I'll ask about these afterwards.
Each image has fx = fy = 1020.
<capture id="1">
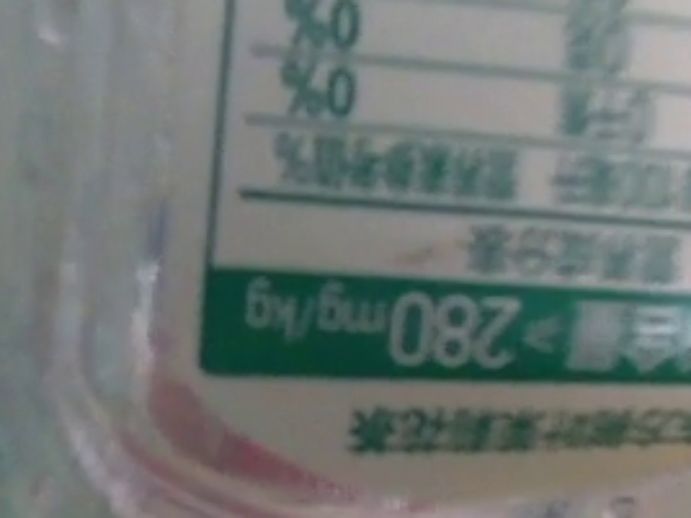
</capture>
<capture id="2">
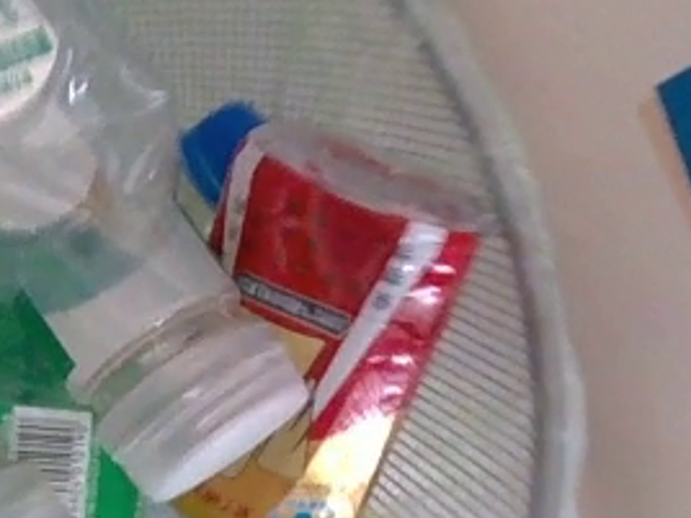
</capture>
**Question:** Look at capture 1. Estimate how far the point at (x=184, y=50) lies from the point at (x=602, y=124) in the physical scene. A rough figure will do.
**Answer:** about 1 in

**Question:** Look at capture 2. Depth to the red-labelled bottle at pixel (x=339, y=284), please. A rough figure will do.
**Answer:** about 9 in

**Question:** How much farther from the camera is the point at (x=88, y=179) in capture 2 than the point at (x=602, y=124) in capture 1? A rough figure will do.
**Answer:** 6 in

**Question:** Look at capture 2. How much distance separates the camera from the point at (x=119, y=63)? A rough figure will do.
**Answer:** about 8 in

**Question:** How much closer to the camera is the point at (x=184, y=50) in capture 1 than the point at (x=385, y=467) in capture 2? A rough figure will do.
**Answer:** 8 in

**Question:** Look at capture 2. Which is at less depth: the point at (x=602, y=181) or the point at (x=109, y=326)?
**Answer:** the point at (x=109, y=326)

